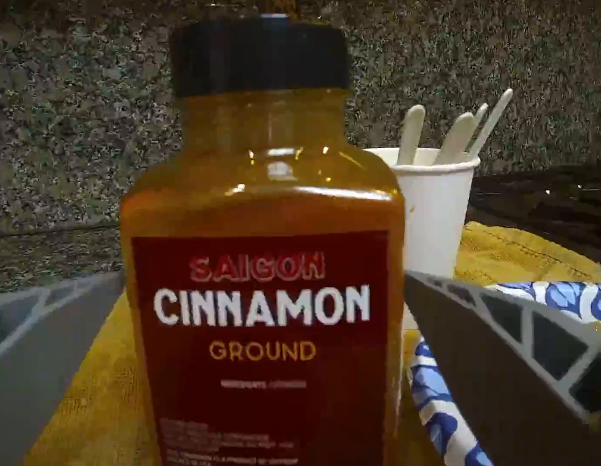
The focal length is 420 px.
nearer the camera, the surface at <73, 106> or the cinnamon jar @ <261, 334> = The cinnamon jar @ <261, 334>.
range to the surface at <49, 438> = 18 cm.
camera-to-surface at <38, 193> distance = 45 cm.
